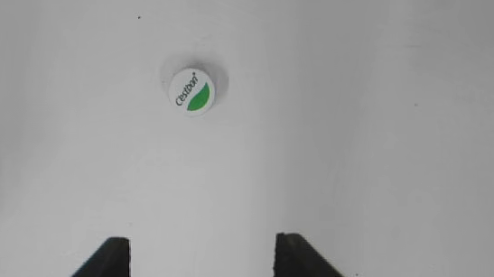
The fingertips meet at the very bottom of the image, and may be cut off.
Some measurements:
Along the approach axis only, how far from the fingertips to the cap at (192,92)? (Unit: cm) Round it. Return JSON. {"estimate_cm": 18}
